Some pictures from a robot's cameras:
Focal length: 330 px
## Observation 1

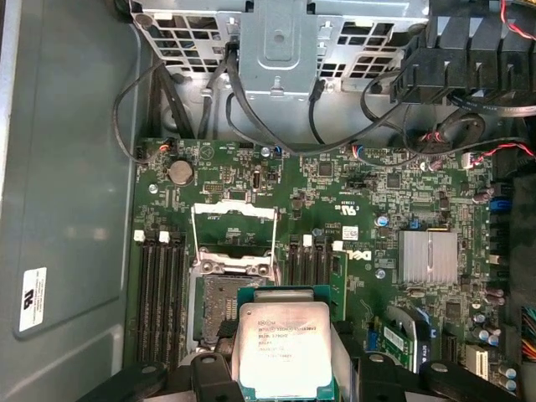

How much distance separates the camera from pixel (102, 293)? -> It's about 0.242 meters away.
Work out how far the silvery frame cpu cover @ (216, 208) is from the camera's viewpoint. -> About 0.279 meters from the camera.
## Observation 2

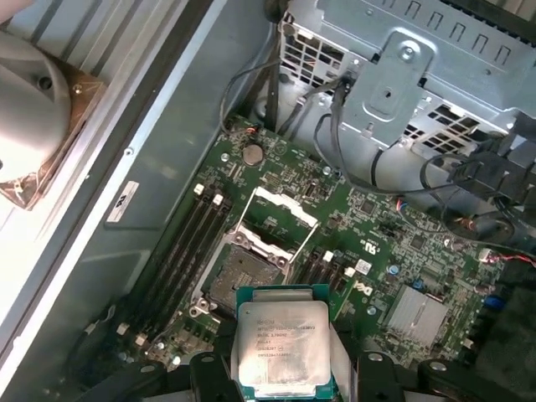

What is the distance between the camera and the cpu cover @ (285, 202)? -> 0.324 meters.
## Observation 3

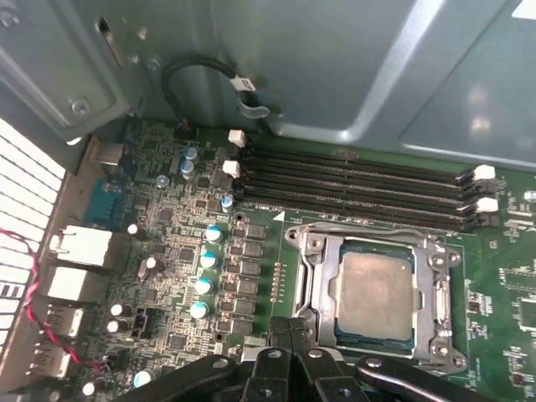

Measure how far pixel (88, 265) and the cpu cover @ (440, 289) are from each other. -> Roughly 0.183 meters in a straight line.
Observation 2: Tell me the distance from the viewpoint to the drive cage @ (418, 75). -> Roughly 0.248 meters from the viewpoint.
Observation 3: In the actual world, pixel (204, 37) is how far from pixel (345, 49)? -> roughly 0.064 meters
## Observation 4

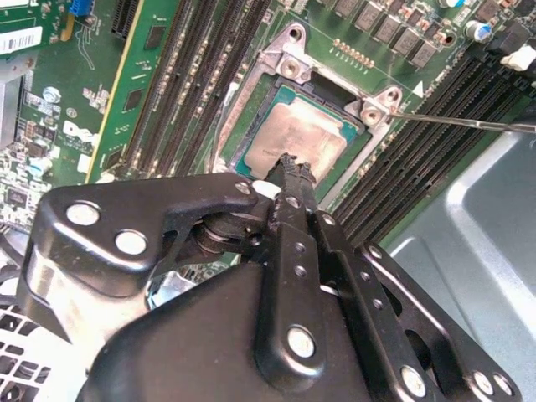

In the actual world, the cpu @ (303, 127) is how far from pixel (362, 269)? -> Around 0.088 meters.
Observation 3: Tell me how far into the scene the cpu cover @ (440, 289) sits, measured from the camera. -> 0.180 meters, roughly.
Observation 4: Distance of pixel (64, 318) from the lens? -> About 0.064 meters.
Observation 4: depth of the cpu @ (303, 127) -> I'd say 0.164 meters.
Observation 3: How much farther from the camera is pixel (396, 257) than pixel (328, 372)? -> Around 0.091 meters deeper.
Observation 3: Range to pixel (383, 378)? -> Looks like 0.096 meters.
